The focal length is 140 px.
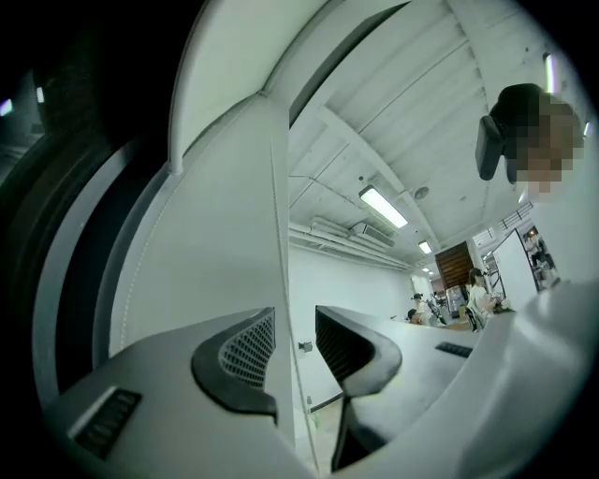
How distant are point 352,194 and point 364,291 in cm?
222.5

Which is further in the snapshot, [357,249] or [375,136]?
[357,249]

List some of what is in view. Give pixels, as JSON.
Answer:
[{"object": "chain", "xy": [280, 233]}]

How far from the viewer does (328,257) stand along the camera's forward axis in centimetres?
287.0

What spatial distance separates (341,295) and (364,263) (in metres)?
1.152

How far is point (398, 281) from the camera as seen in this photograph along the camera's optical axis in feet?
12.387

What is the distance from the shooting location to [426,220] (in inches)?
85.52

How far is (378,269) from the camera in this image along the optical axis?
3.510m

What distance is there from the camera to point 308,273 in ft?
8.181

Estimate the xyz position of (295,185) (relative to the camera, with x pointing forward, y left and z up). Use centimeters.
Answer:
(189.4, 6.5, 74.8)

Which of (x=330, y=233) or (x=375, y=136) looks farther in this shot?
(x=330, y=233)

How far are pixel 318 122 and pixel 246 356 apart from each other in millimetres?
1684

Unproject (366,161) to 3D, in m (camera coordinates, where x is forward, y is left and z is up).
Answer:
(1.547, -0.835, 0.981)

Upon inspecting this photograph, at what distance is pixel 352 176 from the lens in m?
1.749

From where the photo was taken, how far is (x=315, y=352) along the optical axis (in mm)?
1641

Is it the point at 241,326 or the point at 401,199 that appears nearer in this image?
the point at 241,326

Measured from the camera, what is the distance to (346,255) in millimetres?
3079

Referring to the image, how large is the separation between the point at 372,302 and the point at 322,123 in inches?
138.76
